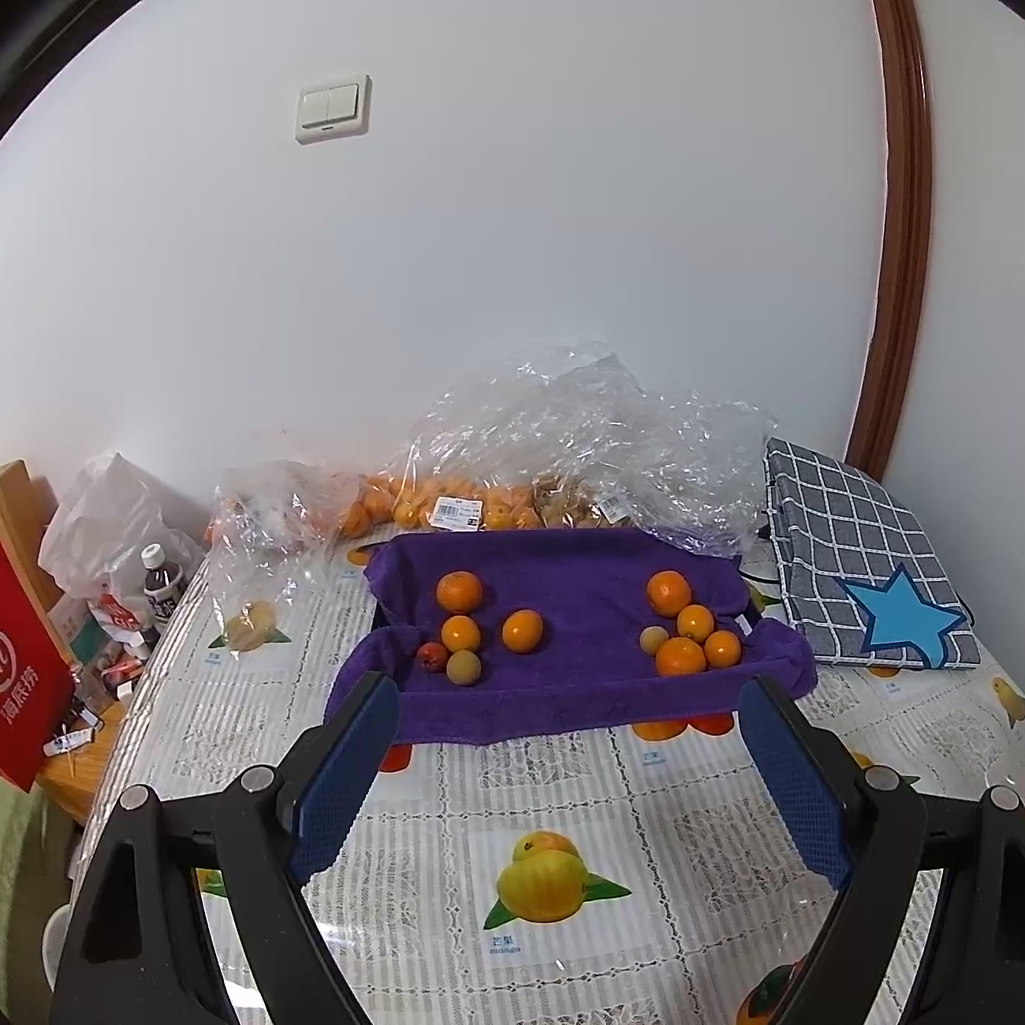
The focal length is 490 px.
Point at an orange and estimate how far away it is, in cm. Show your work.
Location: (680, 656)
Endpoints: (655, 656), (704, 656)
Apparent size = 704 − 655 = 49 px
Physical size ≈ 3.9 cm
Distance = focal length × physical size / apparent size = 490 × 3.9 / 49 = 39.0 cm
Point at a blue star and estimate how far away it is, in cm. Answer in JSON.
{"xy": [899, 617], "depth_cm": 42.0}
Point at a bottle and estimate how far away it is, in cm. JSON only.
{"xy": [163, 585], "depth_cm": 41.9}
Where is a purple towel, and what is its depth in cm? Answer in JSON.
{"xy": [566, 571], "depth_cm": 48.9}
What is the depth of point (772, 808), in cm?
28.3
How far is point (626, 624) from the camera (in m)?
0.428
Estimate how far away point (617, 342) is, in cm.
57.8
